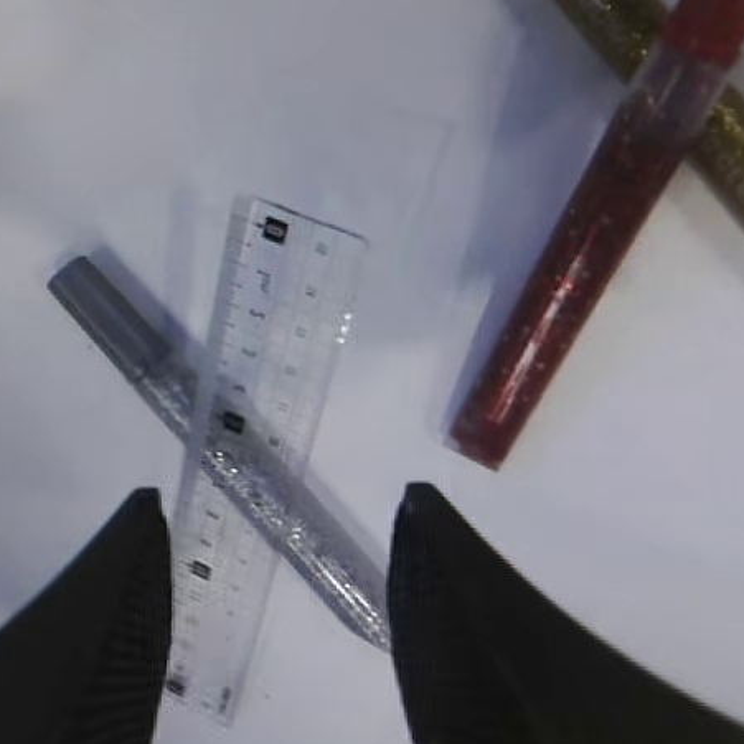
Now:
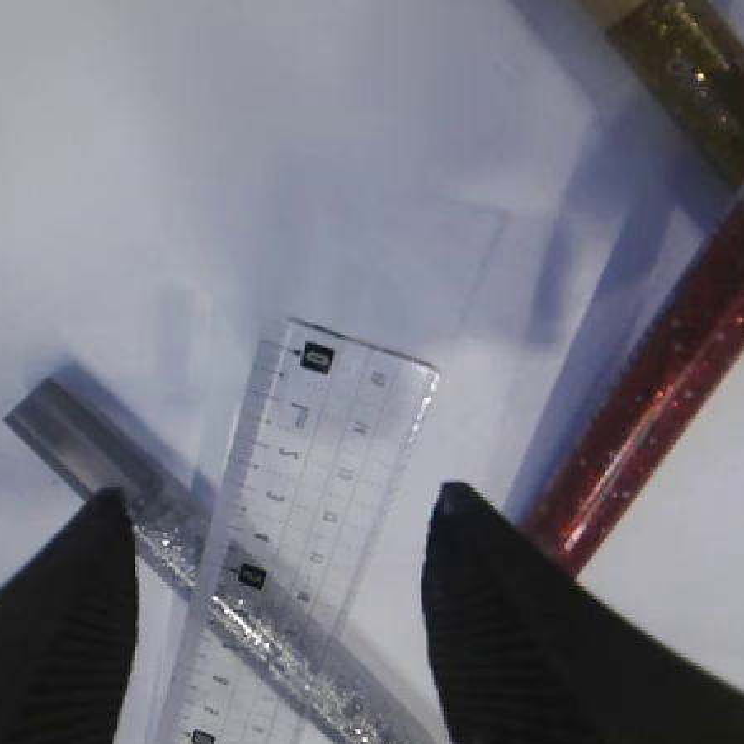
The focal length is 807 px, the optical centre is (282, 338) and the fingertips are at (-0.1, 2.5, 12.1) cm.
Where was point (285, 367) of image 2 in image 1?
[251, 239]
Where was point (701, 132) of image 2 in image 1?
[604, 45]
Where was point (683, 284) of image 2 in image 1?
[584, 178]
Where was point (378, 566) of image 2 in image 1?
[334, 419]
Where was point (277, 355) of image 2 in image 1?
[245, 228]
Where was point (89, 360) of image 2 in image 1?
[110, 235]
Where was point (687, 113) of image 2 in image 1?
[589, 28]
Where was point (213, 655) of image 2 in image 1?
[206, 493]
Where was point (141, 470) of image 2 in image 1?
[153, 338]
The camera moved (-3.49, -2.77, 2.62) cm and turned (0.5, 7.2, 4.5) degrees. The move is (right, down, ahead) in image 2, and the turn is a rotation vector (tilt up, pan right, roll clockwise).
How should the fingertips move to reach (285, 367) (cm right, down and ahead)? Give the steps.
In image 1: (251, 239)
Lens distortion: small
Corrected for the turn = (251, 239) rotated by (-0.5, -7.2, -4.5) degrees = (141, 252)
Disparity in x = 141 - 285 = -144 px
Pixels from centre = 141 - 282 = -141 px
Depth = (focal length * move right - pixels from centre * move ahead) / disparity = (807 * (-3.49) - (-141) * 2.62) / (-144) = (-2816.43 - (-369.42)) / (-144) = -2447.01 / (-144) = 17.0 cm
Right of the camera = (x - centre x) * depth / focal length = (285 - 282) * 17.0 / 807 = 0.1 cm
Down from the camera = (y - centre y) * depth / focal length = (367 - 338) * 17.0 / 807 = 0.6 cm
Offset = (right, down, depth) - fingertips = (0.1, 0.6, 17.0) - (-0.1, 2.5, 12.1) = (0.2, -1.9, 4.9) cm
Is that point where the fingertips would close? no
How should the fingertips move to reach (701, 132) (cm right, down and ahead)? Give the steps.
In image 1: (604, 45)
Lens distortion: small
Corrected for the turn = (604, 45) rotated by (-0.5, -7.2, -4.5) degrees = (468, 45)
Disparity in x = 468 - 701 = -233 px
Pixels from centre = 468 - 282 = 186 px
Depth = (focal length * move right - pixels from centre * move ahead) / disparity = (807 * (-3.49) - 186 * 2.62) / (-233) = (-2816.43 - 487.32) / (-233) = -3303.75 / (-233) = 14.2 cm
Right of the camera = (x - centre x) * depth / focal length = (701 - 282) * 14.2 / 807 = 7.4 cm
Down from the camera = (y - centre y) * depth / focal length = (132 - 338) * 14.2 / 807 = -3.6 cm
Offset = (right, down, depth) - fingertips = (7.4, -3.6, 14.2) - (-0.1, 2.5, 12.1) = (7.5, -6.1, 2.1) cm
Is that point where the fingertips would close? no
